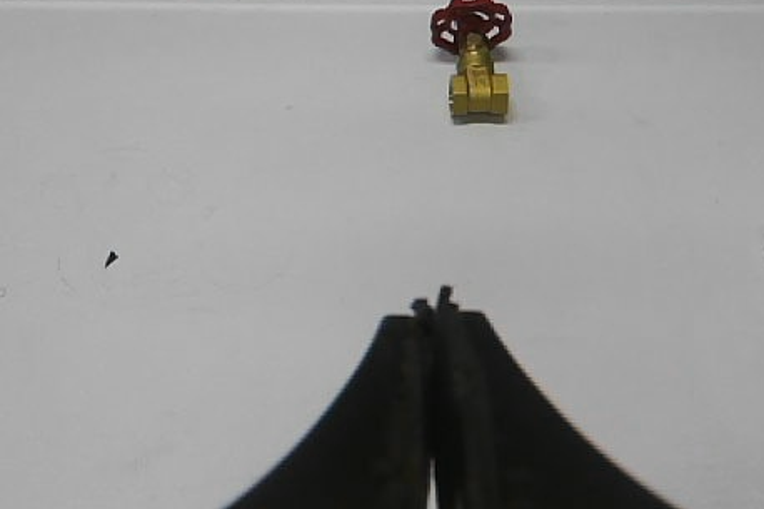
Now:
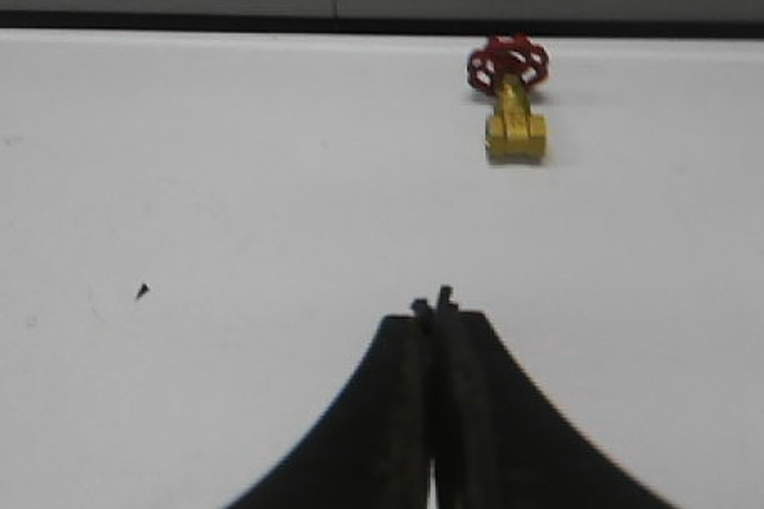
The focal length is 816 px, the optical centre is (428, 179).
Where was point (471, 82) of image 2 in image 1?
[434, 41]
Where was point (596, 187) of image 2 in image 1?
[558, 145]
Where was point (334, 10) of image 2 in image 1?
out of view
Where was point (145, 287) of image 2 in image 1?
[114, 255]
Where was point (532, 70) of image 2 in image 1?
[496, 28]
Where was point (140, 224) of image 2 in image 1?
[109, 192]
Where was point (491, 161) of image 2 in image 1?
[454, 120]
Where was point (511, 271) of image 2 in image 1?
[474, 229]
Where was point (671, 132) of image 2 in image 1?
[633, 88]
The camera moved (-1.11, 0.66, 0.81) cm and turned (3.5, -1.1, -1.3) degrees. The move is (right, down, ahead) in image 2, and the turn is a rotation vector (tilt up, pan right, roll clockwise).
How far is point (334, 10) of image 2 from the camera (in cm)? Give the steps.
Same point in image 1: out of view, so can't triangulate
Depth by eye: about 57.3 cm
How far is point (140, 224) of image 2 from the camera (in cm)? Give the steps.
Same point in image 1: (109, 192)
Lens distortion: small
With the camera's turn undone = (109, 192) rotated by (-3.5, 1.1, 1.3) degrees = (125, 235)
Parallax in x = 125 - 140 = -15 px
Pixels from centre = 125 - 428 = -303 px
Depth = (focal length * move right - pixels from centre * move ahead) / parallax = (816 * (-1.11) - (-303) * 0.81) / (-15) = (-905.76 - (-245.43)) / (-15) = -660.33 / (-15) = 44.0 cm
